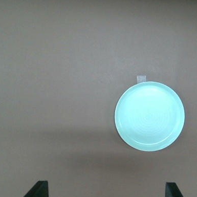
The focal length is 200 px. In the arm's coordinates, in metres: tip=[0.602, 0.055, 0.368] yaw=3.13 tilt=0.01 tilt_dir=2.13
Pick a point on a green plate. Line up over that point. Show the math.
Green plate: pixel (149, 115)
Where the gripper would land: (115, 121)
Offset right in the picture ≈ 0.091 m
Offset up in the picture ≈ 0.013 m
Picture right, in the arm's axes = (cos(yaw), sin(yaw)) = (cos(3.13), sin(3.13)) = (-1.000, 0.012)
Picture up, in the arm's axes = (-sin(yaw), cos(yaw)) = (-0.012, -1.000)
Move = offset right · picture right + offset up · picture up = 0.091 · (-1.000, 0.012) + 0.013 · (-0.012, -1.000) = (-0.091, -0.012) m
New position = tip + move = (0.602, 0.055) + (-0.091, -0.012) = (0.511, 0.043) m
Length of the move = √((-0.091)² + (-0.012)²) = 0.092 m
Already lined up (within 0.02 m)? 0.092 ≥ 0.02, so no
